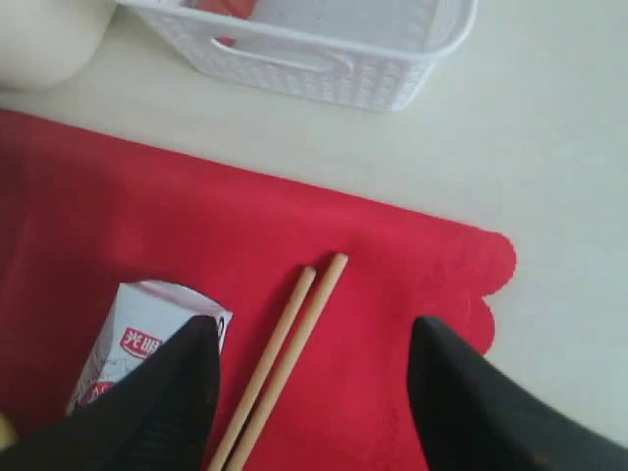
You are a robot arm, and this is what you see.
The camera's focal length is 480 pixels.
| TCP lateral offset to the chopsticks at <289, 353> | left 1.1 cm |
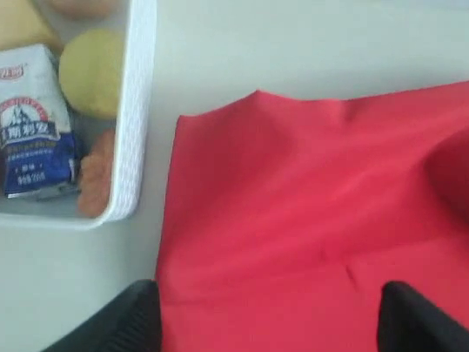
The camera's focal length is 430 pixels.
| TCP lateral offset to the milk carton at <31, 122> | left 15.3 cm |
